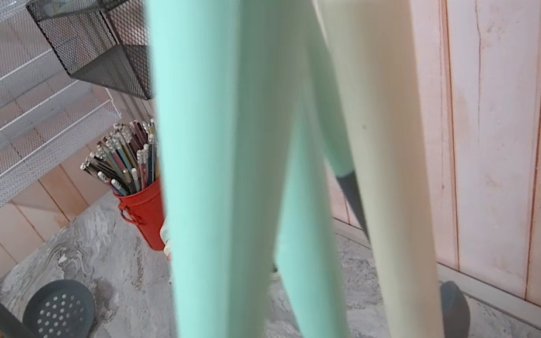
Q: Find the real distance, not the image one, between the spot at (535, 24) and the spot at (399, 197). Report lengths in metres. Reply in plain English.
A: In the real scene, the spot at (535, 24) and the spot at (399, 197) are separated by 0.258 metres, point to point.
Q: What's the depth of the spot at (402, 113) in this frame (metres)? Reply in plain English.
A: The z-distance from the camera to the spot at (402, 113) is 0.100 metres.
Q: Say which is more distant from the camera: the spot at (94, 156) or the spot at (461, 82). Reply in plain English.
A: Comparing the spot at (94, 156) with the spot at (461, 82), the object at greater depth is the spot at (94, 156).
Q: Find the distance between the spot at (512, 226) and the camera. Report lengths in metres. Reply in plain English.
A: The spot at (512, 226) sits 0.403 metres from the camera.
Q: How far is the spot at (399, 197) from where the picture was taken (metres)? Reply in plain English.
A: Measured from the camera, the spot at (399, 197) is 0.112 metres away.
